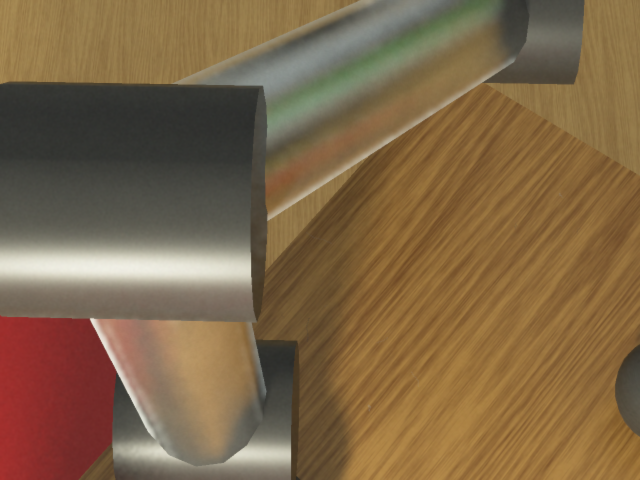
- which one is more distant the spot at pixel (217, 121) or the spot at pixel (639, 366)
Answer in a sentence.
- It would be the spot at pixel (639, 366).
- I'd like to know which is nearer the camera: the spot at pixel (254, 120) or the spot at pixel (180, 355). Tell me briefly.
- the spot at pixel (254, 120)
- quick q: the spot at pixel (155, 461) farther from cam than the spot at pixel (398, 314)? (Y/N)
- N
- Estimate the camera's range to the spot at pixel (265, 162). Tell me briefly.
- About 46.3 centimeters from the camera.
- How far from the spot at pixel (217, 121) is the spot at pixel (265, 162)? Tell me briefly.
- Around 4.4 centimeters, point to point.
